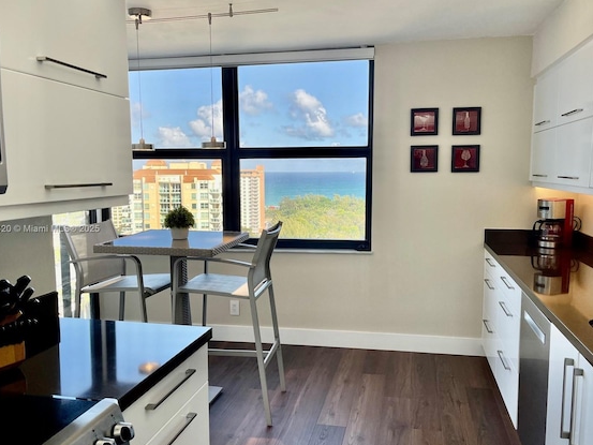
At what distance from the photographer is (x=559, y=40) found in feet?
9.27

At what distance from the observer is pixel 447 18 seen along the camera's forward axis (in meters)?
3.10

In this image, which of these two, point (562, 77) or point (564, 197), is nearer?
point (562, 77)

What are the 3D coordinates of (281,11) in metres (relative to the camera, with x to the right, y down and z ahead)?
(-0.09, -1.28, 2.97)

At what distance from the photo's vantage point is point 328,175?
393cm

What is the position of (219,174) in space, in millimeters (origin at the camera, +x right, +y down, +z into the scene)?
(-653, -407, 4125)

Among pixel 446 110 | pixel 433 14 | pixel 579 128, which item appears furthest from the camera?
pixel 446 110

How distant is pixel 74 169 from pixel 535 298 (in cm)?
185

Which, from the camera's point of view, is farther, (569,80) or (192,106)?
(192,106)

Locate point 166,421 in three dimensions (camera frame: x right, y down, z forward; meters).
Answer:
(-0.36, 0.56, 1.36)

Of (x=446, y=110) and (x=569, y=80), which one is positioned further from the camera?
(x=446, y=110)

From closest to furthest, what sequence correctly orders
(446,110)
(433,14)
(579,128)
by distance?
(579,128) < (433,14) < (446,110)

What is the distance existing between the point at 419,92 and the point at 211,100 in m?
1.68

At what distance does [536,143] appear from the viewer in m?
3.39

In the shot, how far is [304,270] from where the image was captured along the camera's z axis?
3.98 metres

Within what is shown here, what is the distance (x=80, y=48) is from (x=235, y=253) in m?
2.70

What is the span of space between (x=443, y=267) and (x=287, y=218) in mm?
1302

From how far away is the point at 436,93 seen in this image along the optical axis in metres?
3.64

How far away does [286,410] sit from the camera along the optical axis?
9.69 ft

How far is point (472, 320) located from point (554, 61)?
193 centimetres

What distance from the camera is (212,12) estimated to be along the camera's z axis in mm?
2990

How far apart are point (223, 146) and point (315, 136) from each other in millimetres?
1056

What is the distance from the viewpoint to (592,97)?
2359 mm
